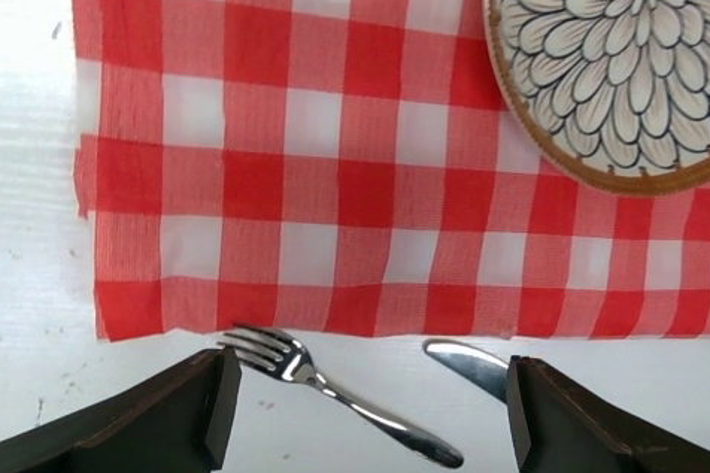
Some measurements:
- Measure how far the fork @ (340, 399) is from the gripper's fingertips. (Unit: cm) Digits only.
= 20.6
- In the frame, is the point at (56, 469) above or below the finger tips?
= below
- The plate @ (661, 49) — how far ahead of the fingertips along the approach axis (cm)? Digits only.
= 22.2
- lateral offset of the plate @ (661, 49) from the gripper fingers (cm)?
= right: 14.9
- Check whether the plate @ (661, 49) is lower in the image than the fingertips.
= no
